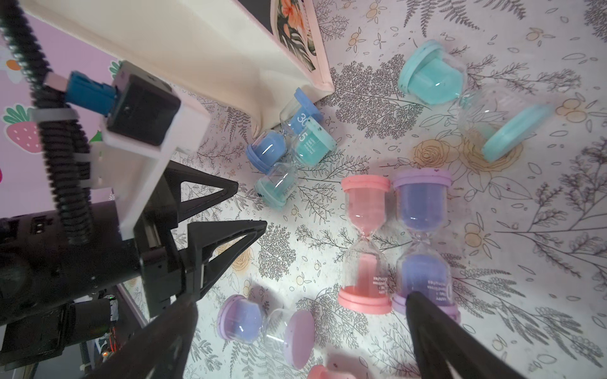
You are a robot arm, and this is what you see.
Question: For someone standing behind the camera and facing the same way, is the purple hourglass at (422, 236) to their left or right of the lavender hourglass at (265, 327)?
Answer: right

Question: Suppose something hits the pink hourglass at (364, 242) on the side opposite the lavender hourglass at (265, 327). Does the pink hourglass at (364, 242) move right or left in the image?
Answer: left

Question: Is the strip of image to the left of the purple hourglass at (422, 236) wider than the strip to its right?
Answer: yes

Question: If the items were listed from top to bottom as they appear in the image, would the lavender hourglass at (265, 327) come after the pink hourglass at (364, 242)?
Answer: yes

